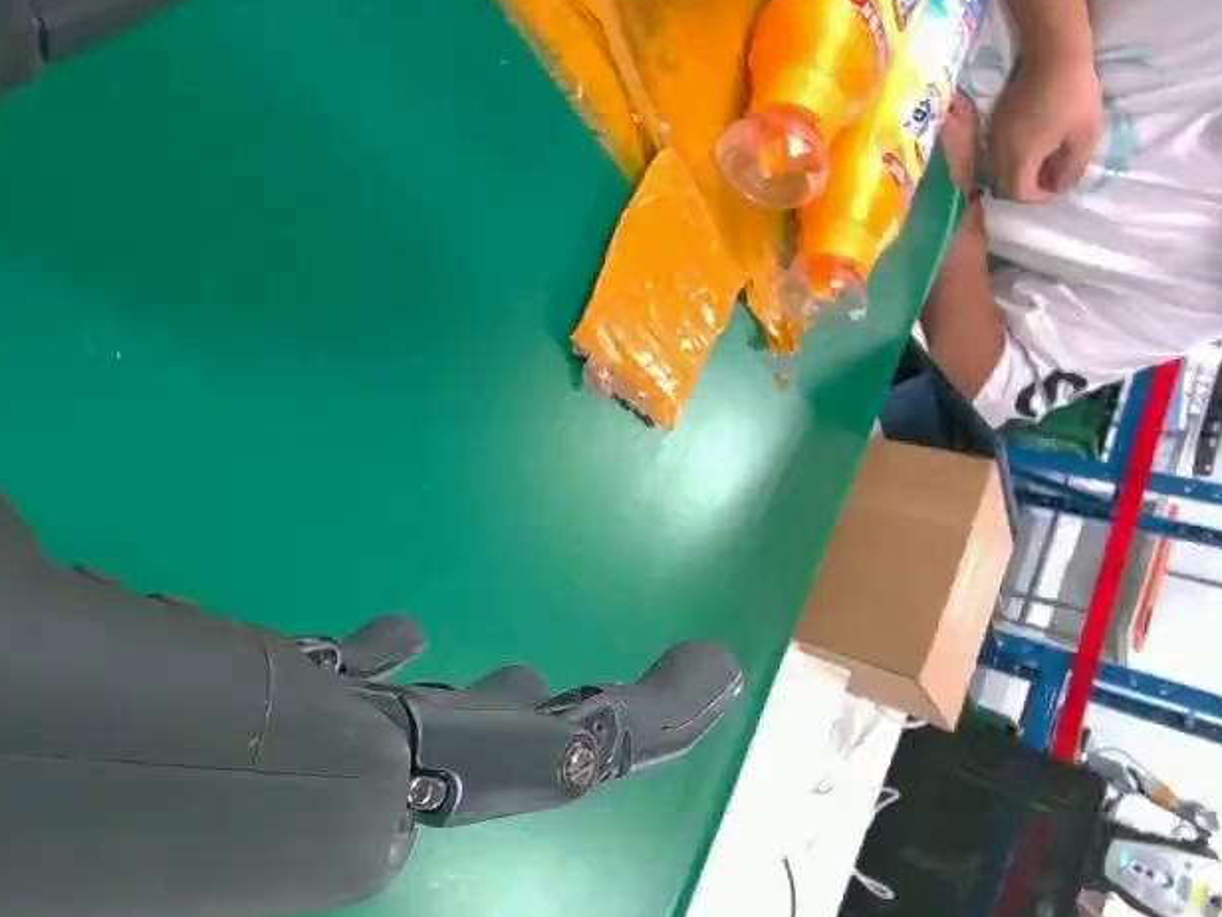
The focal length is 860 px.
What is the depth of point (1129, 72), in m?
0.699
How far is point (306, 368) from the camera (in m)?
0.323
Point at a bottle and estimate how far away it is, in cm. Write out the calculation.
Position in the image: (758, 145)
Edges: (750, 54), (865, 106)
Span in pixels = √((865 − 750)² + (106 − 54)²) = 126 px
True span ≈ 7.0 cm
Depth = focal length × true span ÷ span in pixels = 860 × 7.0 ÷ 126 = 47.8 cm
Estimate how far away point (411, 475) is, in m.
0.379
